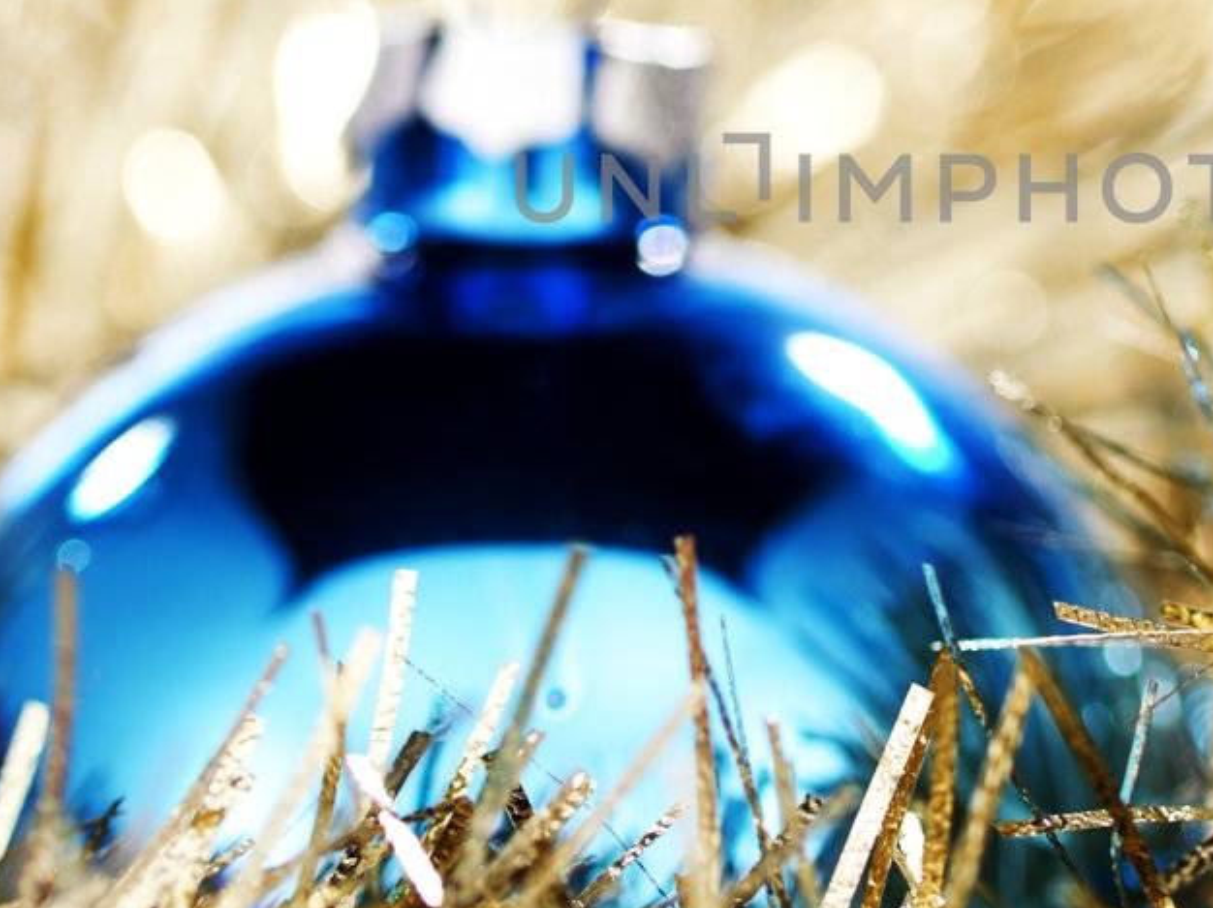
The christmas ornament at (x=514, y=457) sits 19.6 centimeters from the camera.
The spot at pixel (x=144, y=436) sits 20.2 centimeters from the camera.
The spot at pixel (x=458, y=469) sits 19.6 centimeters from the camera.
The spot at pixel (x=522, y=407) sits 19.8 centimeters from the camera.
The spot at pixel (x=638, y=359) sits 20.2 centimeters from the camera.
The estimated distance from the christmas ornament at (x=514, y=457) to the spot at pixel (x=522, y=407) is 0.3 centimeters.
